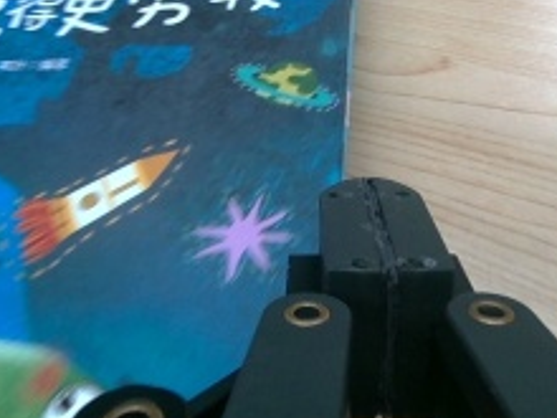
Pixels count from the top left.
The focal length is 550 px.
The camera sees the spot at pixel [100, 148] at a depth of 162 millimeters.
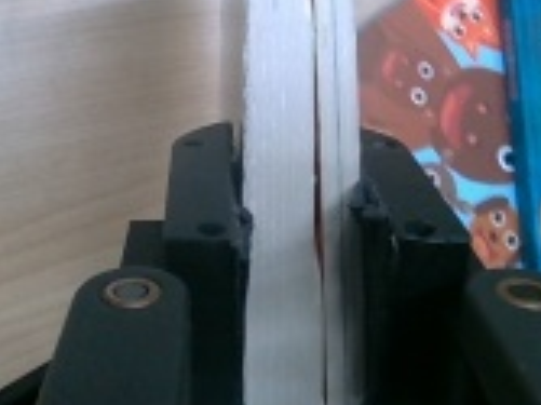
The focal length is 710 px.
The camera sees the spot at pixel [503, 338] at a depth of 70 millimeters.
